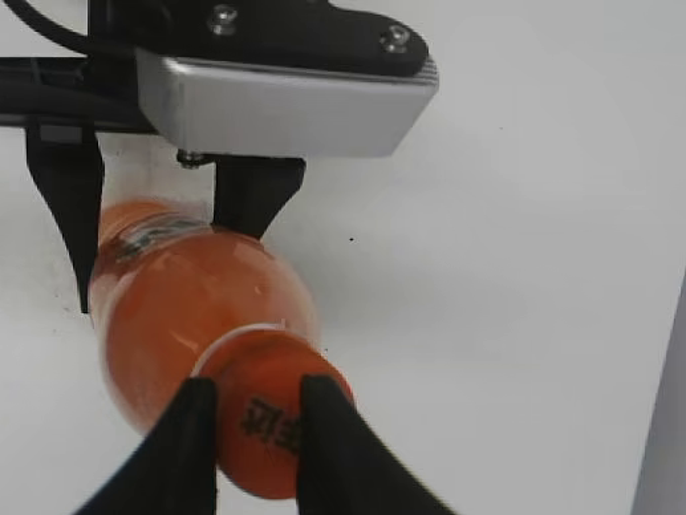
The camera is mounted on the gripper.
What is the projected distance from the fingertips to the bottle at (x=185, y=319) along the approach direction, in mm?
Along the tool axis, the bottle at (x=185, y=319) sits beyond the tool tip by 28mm.
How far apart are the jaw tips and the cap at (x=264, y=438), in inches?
The separation between the fingertips and the cap at (x=264, y=438) measures 0.3in.
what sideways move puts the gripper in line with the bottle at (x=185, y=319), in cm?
The sideways correction needed to align the end effector with the bottle at (x=185, y=319) is 1.6cm to the left.
